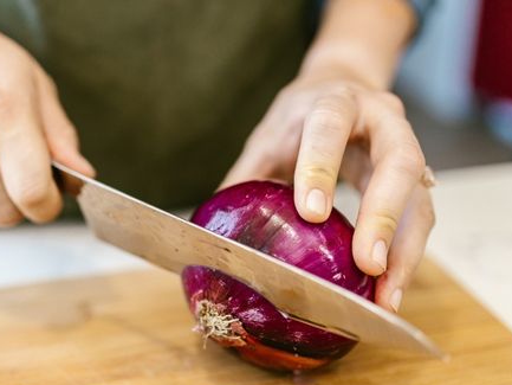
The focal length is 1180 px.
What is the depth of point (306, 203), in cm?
50.0
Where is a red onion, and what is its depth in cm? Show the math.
Position in the image: (289, 245)
Endpoints: (256, 181), (286, 369)
Span in the image = √((286 − 256)² + (369 − 181)²) = 190 px
Real span ≈ 8.2 cm
Distance = focal length × real span ÷ span in the image = 1180 × 8.2 ÷ 190 = 50.9 cm
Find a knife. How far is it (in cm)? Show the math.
Position in the image: (240, 265)
Endpoints: (56, 166), (446, 358)
Span in the image = √((446 − 56)² + (358 − 166)²) = 435 px
Real span ≈ 18.2 cm
Distance = focal length × real span ÷ span in the image = 1180 × 18.2 ÷ 435 = 49.4 cm
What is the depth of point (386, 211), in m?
0.503
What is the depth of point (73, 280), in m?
0.625
